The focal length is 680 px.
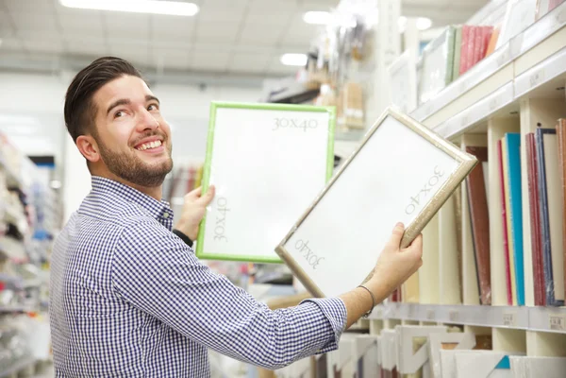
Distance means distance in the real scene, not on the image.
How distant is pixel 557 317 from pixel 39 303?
30.6 ft

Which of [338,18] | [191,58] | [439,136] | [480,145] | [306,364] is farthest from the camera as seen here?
[191,58]

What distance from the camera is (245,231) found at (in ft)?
7.09

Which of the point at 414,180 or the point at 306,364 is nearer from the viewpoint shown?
the point at 414,180

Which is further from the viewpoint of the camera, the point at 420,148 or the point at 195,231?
the point at 195,231

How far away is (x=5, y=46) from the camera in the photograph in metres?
9.77

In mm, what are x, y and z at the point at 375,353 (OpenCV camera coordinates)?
(319, 565, 2332)

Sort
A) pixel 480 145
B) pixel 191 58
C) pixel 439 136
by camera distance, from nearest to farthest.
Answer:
pixel 439 136
pixel 480 145
pixel 191 58

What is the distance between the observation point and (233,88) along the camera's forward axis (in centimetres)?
1120

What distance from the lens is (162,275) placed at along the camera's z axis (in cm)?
140

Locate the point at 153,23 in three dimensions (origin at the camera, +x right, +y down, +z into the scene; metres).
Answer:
(-1.67, -2.13, 8.75)

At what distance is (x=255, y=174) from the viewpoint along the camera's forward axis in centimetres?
222

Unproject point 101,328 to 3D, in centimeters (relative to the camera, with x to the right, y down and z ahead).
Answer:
(-39, 30, 146)

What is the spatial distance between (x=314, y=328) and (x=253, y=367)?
2714 millimetres

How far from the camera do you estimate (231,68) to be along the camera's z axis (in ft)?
35.1

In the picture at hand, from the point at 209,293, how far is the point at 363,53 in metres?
2.25

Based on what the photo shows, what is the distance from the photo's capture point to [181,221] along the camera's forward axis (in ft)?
7.09

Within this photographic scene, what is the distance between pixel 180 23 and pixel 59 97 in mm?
3155

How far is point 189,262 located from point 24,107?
10167mm

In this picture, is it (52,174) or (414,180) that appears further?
(52,174)

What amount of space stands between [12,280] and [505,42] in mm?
6139

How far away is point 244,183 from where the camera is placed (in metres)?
2.21

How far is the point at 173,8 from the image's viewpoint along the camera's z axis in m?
8.17
